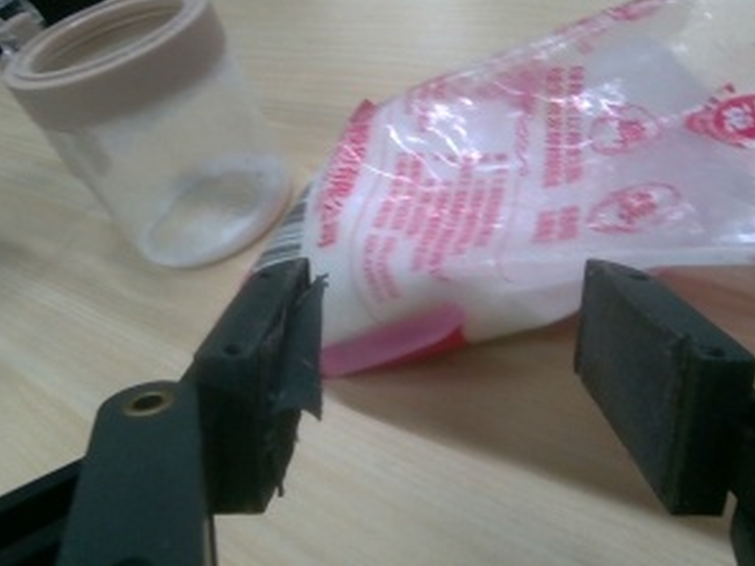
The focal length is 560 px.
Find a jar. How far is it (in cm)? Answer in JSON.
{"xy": [154, 128], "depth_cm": 19.8}
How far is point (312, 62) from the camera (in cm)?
36.5
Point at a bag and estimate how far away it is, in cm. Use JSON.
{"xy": [621, 172], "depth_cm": 14.4}
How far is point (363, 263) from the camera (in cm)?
15.1
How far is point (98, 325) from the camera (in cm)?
23.4
